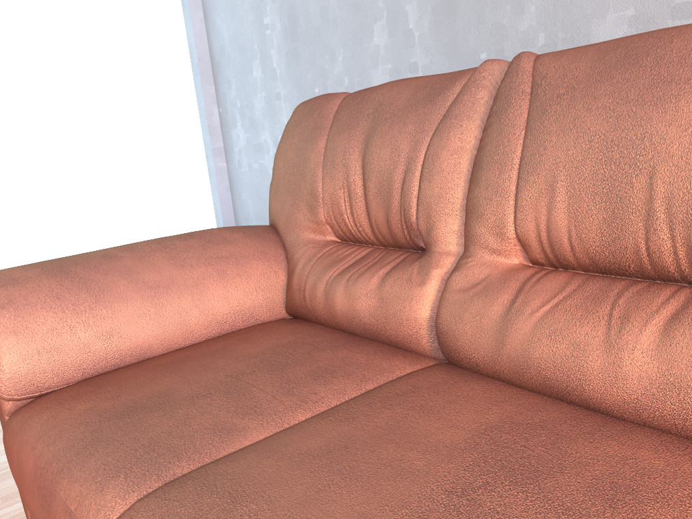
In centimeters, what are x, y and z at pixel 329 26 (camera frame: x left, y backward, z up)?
(8, -286, 110)

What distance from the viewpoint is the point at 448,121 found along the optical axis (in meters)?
1.15

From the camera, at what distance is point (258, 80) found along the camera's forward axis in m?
3.45

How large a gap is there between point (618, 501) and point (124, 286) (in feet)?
3.40

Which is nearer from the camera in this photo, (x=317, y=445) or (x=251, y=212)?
(x=317, y=445)

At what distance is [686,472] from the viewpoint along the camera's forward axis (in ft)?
2.22

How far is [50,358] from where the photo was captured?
1.18 m

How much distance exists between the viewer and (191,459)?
2.75ft

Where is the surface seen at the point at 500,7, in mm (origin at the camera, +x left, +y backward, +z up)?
(-539, -2127, 882)

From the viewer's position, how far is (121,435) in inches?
36.1

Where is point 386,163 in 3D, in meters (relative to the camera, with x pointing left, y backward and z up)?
(-0.08, -1.24, 0.19)

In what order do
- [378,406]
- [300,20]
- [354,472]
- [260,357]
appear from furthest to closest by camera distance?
[300,20] > [260,357] > [378,406] > [354,472]

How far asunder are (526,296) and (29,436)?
86 centimetres

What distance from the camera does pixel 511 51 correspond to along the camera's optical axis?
2131mm

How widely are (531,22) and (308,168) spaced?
3.59ft

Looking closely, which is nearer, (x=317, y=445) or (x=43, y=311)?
(x=317, y=445)

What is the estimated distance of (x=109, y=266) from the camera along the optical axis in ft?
4.42

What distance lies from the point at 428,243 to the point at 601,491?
0.58 meters

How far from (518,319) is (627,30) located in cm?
132

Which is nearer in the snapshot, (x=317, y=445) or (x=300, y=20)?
(x=317, y=445)

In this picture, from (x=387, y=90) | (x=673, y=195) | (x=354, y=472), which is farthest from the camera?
(x=387, y=90)

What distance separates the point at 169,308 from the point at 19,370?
1.03 feet

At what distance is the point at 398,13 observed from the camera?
2.51 meters
